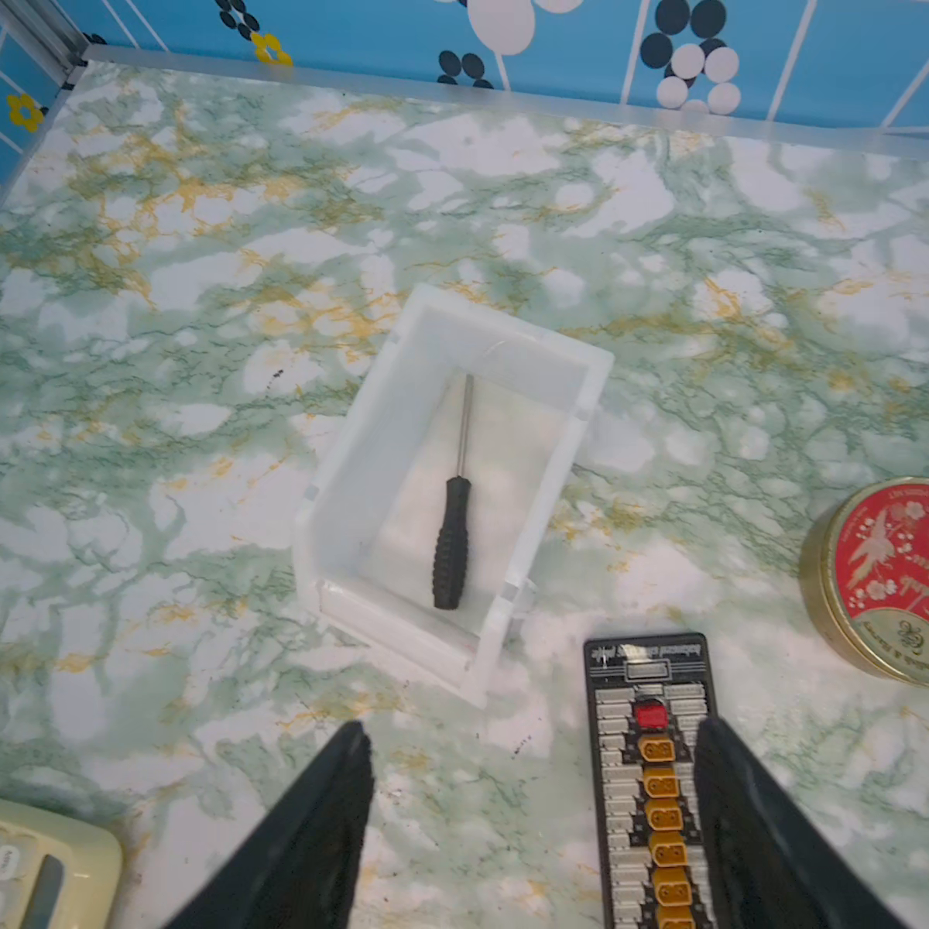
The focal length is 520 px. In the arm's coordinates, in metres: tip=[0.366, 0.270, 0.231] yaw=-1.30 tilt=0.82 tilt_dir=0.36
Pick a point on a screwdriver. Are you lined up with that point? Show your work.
Screwdriver: pixel (450, 559)
Going straight down, the gripper lands at: (556, 683)
Gap right in the picture ≈ -0.060 m
Gap up in the picture ≈ 0.064 m
Picture right, in the arm's axes = (cos(yaw), sin(yaw)) = (cos(-1.30), sin(-1.30)) = (0.267, -0.964)
Picture up, in the arm's axes = (-sin(yaw), cos(yaw)) = (0.964, 0.267)
Move = gap right * picture right + gap up * picture up = -0.060 * (0.267, -0.964) + 0.064 * (0.964, 0.267) = (0.046, 0.075) m
Target = tip + move = (0.366, 0.270) + (0.046, 0.075) = (0.412, 0.345) m
Distance to move = sqrt(0.046^2 + 0.075^2) = 0.088 m
Lined up (within 0.02 m)? 0.088 >= 0.02, so no
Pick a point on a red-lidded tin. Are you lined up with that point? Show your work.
Red-lidded tin: pixel (915, 566)
Going straight down, the gripper lands at: (556, 683)
Gap right in the picture ≈ 0.184 m
Gap up in the picture ≈ 0.053 m
Picture right, in the arm's axes = (cos(yaw), sin(yaw)) = (cos(-1.30), sin(-1.30)) = (0.267, -0.964)
Picture up, in the arm's axes = (-sin(yaw), cos(yaw)) = (0.964, 0.267)
Move = gap right * picture right + gap up * picture up = 0.184 * (0.267, -0.964) + 0.053 * (0.964, 0.267) = (0.100, -0.163) m
Target = tip + move = (0.366, 0.270) + (0.100, -0.163) = (0.466, 0.107) m
Distance to move = sqrt(0.100^2 + (-0.163)^2) = 0.191 m
Lined up (within 0.02 m)? 0.191 >= 0.02, so no
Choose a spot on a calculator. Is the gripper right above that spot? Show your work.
Calculator: pixel (1, 862)
Going straight down, the gripper lands at: (556, 683)
Gap right in the picture ≈ -0.299 m
Gap up in the picture ≈ -0.082 m
Picture right, in the arm's axes = (cos(yaw), sin(yaw)) = (cos(-1.30), sin(-1.30)) = (0.267, -0.964)
Picture up, in the arm's axes = (-sin(yaw), cos(yaw)) = (0.964, 0.267)
Move = gap right * picture right + gap up * picture up = -0.299 * (0.267, -0.964) + (-0.082) * (0.964, 0.267) = (-0.159, 0.266) m
Target = tip + move = (0.366, 0.270) + (-0.159, 0.266) = (0.207, 0.536) m
Distance to move = sqrt((-0.159)^2 + 0.266^2) = 0.310 m
Lined up (within 0.02 m)? 0.310 >= 0.02, so no
